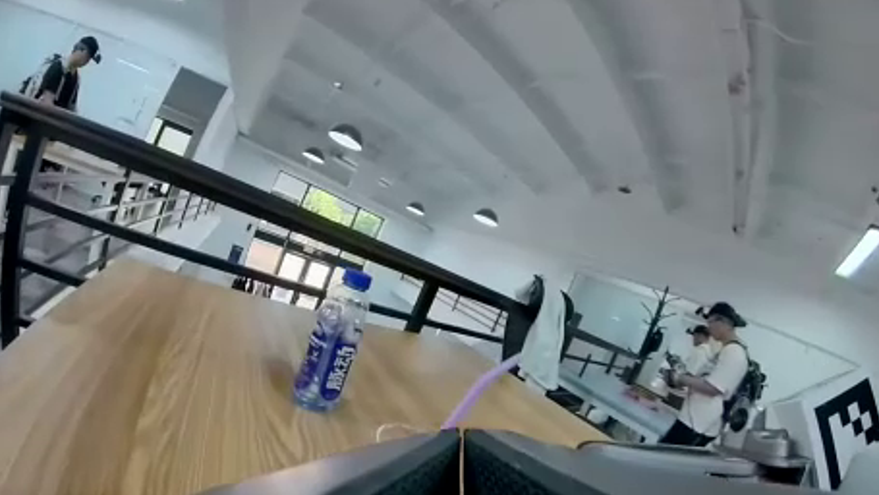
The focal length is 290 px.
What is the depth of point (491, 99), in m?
4.011
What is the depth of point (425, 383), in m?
0.678
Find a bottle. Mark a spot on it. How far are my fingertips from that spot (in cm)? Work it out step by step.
Where the fingertips would meet: at (478, 426), depth: about 11.0 cm
Bottle: at (329, 341), depth: about 37.2 cm
Forward = object depth - fingertip depth = 37.2 - 11.0 = 26.2 cm
Right of the fingertips: about -18.1 cm
Down from the fingertips: about 1.2 cm
Straight-line distance = sqrt(forward^2 + right^2 + down^2) = sqrt(26.2^2 + (-18.1)^2 + 1.2^2) = 31.9 cm
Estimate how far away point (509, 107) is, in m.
4.062
